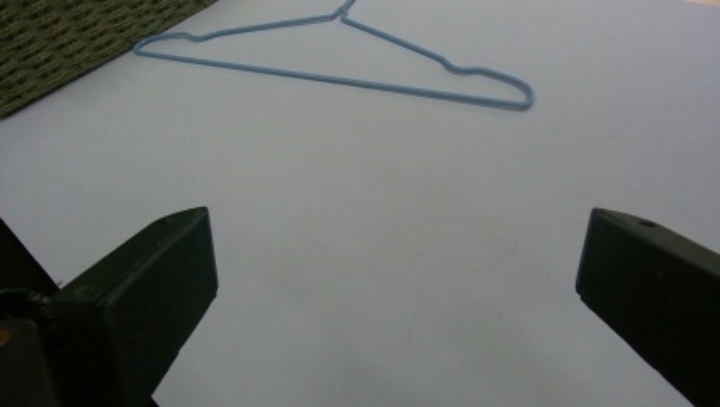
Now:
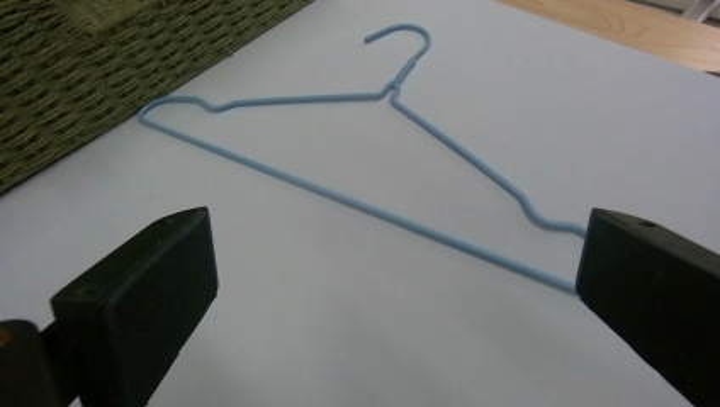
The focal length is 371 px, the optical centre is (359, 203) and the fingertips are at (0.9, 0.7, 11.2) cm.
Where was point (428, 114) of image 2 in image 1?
[371, 24]
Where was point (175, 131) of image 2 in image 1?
[168, 55]
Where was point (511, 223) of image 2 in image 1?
[435, 75]
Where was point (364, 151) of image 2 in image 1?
[323, 50]
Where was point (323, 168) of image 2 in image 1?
[292, 63]
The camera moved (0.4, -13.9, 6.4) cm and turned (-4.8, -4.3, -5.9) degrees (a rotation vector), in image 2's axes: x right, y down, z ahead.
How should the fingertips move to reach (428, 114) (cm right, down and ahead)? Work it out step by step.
Match in image 1: (371, 24)
Lens distortion: small
Without the rotation = (371, 24) rotated by (4.8, 4.3, 5.9) degrees = (421, -14)
Shift in y = -14 - 114 = -128 px
Pixels from centre = -14 - 203 = -217 px
Depth = (focal length * move down - pixels from centre * move ahead) / shift = (371 * (-13.9) - (-217) * 6.4) / (-128) = (-5156.9 - (-1388.8)) / (-128) = -3768.1 / (-128) = 29.4 cm
Right of the camera = (x - centre x) * depth / focal length = (428 - 359) * 29.4 / 371 = 5.5 cm
Down from the camera = (y - centre y) * depth / focal length = (114 - 203) * 29.4 / 371 = -7.1 cm
From the fingertips = (right, down, depth) - fingertips = (5.5, -7.1, 29.4) - (0.9, 0.7, 11.2) = (4.6, -7.8, 18.2) cm
Between the fingers? no
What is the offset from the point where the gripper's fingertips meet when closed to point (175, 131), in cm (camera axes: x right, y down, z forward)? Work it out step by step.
Match in image 1: (168, 55)
Lens distortion: small
Without the rotation = (168, 55) rotated by (4.8, 4.3, 5.9) degrees = (213, 6)
Shift in y = 6 - 131 = -125 px
Pixels from centre = 6 - 203 = -197 px
Depth = (focal length * move down - pixels from centre * move ahead) / shift = (371 * (-13.9) - (-197) * 6.4) / (-125) = (-5156.9 - (-1260.8)) / (-125) = -3896.1 / (-125) = 31.2 cm
Right of the camera = (x - centre x) * depth / focal length = (175 - 359) * 31.2 / 371 = -15.5 cm
Down from the camera = (y - centre y) * depth / focal length = (131 - 203) * 31.2 / 371 = -6.1 cm
From the fingertips = (right, down, depth) - fingertips = (-15.5, -6.1, 31.2) - (0.9, 0.7, 11.2) = (-16.4, -6.8, 20.0) cm
Between the fingers? no
